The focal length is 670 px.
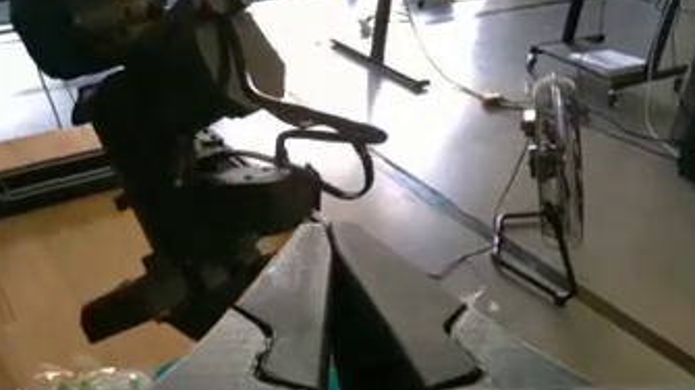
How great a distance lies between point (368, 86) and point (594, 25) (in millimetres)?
1701

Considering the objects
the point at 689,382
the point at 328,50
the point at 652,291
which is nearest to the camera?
the point at 689,382

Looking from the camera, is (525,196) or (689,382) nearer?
(689,382)

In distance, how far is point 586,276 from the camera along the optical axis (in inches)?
87.18

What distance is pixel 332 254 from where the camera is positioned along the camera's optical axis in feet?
0.30

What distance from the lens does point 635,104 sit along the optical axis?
3.52 m

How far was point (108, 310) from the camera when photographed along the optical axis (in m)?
0.35

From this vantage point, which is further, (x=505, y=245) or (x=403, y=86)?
(x=403, y=86)

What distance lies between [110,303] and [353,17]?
13.554 ft

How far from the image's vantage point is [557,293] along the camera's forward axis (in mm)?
2074

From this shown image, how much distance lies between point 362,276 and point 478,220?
237.8 cm

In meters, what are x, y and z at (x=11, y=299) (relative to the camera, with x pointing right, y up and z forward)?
(-0.317, -0.099, 0.614)

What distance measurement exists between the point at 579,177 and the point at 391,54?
75.63 inches

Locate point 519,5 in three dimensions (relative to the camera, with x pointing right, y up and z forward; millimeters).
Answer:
(1232, 1379, 4916)

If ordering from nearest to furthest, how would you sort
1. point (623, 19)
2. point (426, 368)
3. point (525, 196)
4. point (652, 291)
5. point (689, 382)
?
point (426, 368) → point (689, 382) → point (652, 291) → point (525, 196) → point (623, 19)

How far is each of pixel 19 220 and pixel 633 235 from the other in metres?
2.19

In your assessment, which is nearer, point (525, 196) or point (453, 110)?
point (525, 196)

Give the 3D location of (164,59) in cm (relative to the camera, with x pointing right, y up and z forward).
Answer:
(-10.1, 7.5, 35.9)

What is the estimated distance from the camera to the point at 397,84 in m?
3.46

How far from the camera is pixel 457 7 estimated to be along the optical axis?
473.2 cm

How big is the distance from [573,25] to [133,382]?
12.070 feet

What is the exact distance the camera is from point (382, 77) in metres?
3.53

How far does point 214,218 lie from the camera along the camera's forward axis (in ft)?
1.32
